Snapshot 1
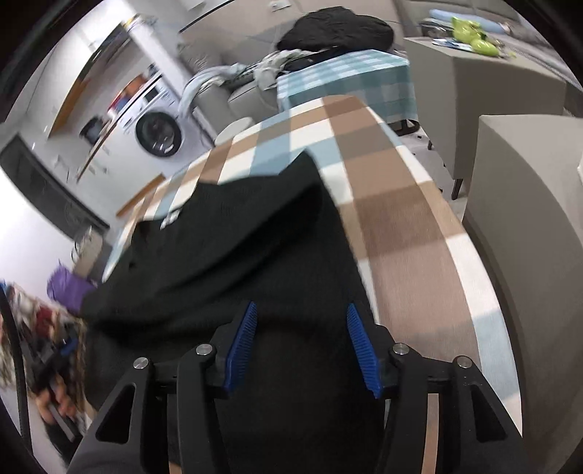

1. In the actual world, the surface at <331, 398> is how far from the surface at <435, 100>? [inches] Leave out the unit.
29.2
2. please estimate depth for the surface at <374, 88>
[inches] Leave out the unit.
27.4
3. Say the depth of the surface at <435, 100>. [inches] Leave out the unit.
17.6
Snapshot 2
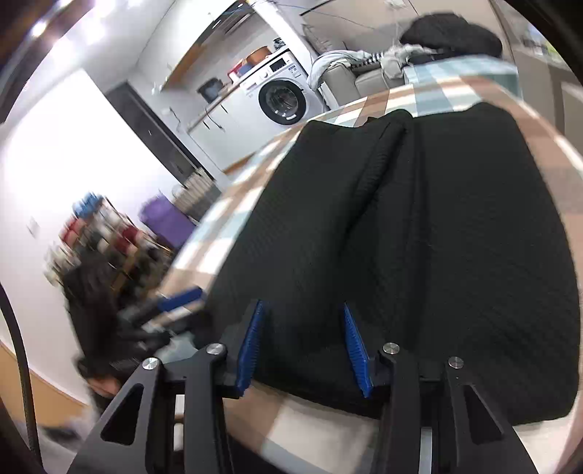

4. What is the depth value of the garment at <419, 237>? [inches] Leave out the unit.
5.4
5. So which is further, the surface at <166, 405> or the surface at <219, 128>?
surface at <219, 128>
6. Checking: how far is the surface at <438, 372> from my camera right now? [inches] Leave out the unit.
2.4
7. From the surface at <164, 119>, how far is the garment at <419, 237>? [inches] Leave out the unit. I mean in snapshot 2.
136.9
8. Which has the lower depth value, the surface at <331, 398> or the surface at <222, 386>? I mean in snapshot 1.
surface at <222, 386>
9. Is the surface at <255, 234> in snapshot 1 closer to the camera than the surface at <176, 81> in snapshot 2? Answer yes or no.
Yes.
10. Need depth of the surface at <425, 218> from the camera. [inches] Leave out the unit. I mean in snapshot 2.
5.7
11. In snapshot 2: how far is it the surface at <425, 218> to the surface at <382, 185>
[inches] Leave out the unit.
2.1
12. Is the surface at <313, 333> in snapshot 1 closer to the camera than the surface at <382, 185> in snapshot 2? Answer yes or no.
Yes.
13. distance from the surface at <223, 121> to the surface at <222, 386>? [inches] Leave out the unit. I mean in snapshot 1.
70.2
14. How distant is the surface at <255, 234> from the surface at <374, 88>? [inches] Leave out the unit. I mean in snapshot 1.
35.4
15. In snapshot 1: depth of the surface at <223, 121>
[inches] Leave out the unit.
55.3
